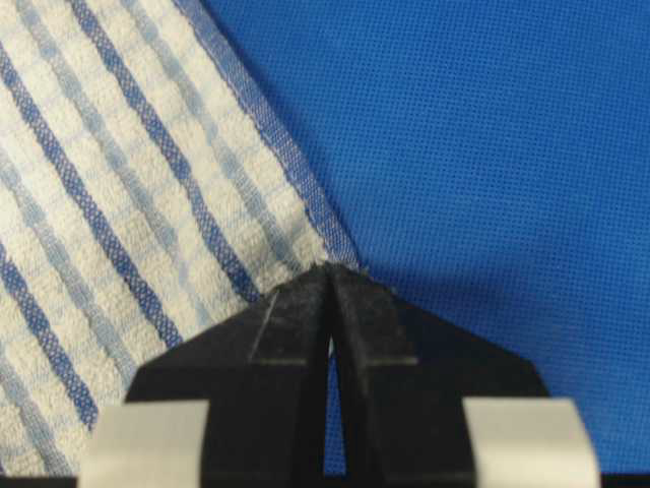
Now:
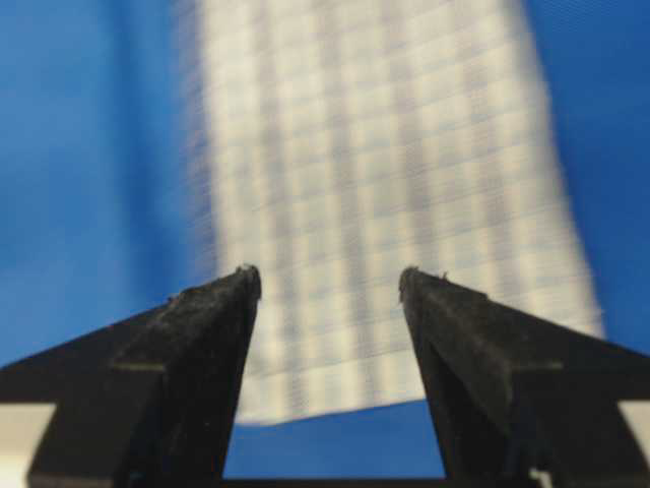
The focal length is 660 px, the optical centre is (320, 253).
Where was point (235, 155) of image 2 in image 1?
out of view
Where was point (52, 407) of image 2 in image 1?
on the gripper
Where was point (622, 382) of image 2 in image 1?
on the gripper
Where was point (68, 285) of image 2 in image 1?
out of view
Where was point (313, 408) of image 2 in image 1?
out of view
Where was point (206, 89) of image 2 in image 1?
out of view
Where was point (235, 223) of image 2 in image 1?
out of view
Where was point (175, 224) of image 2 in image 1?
out of view
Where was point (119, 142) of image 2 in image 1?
out of view
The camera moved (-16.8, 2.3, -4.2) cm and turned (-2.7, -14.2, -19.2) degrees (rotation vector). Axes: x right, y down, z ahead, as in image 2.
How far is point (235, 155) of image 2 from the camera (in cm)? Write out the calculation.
Same point in image 1: out of view, so can't triangulate
Estimated depth ≈ 27.0 cm
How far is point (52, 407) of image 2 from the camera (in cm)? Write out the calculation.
Same point in image 1: it moves with the camera, so can't triangulate
Estimated depth ≈ 7.6 cm
